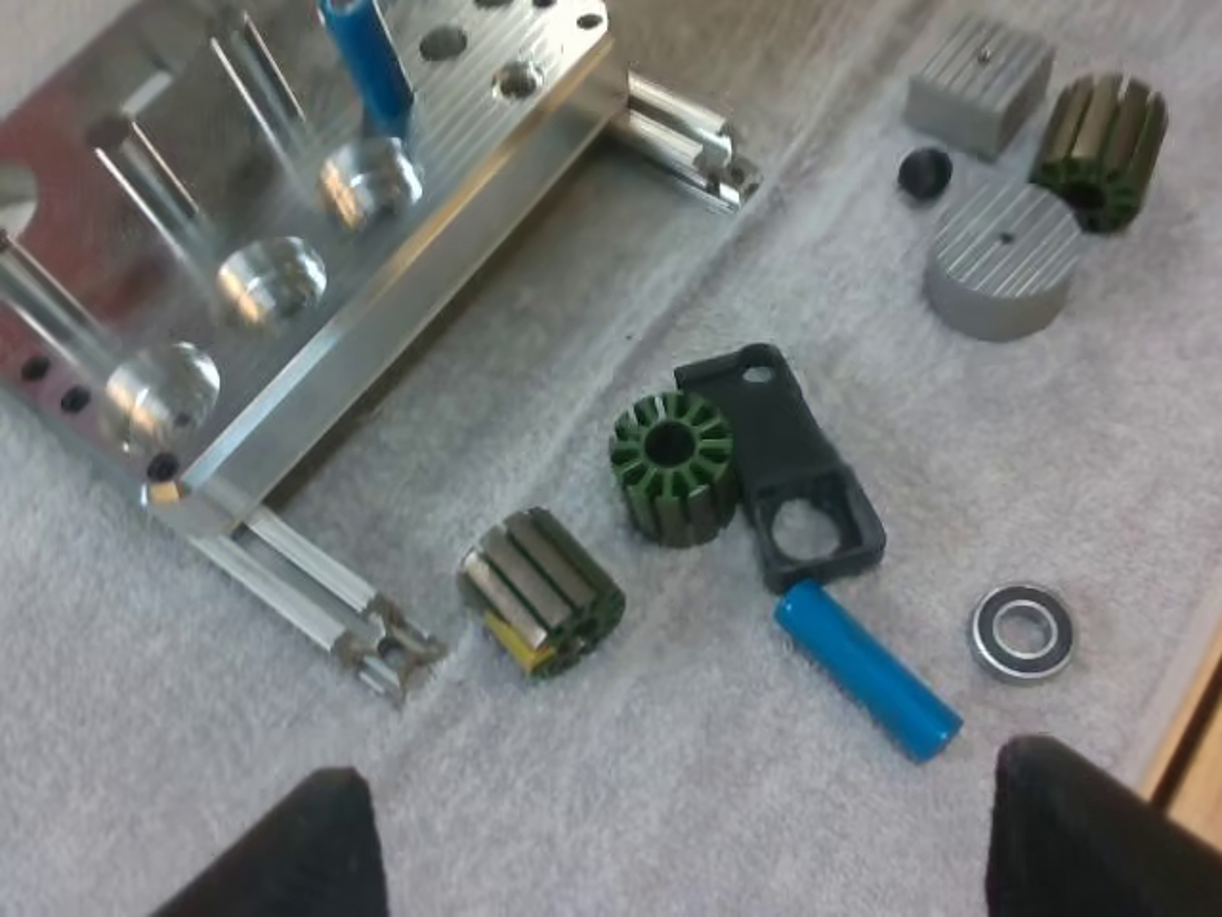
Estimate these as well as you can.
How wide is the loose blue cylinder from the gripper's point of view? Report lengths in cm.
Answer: Around 2 centimetres across.
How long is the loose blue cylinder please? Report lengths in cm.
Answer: I'd put the loose blue cylinder at 7 centimetres.
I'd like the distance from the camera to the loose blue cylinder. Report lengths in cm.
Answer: Estimated at 36 centimetres.
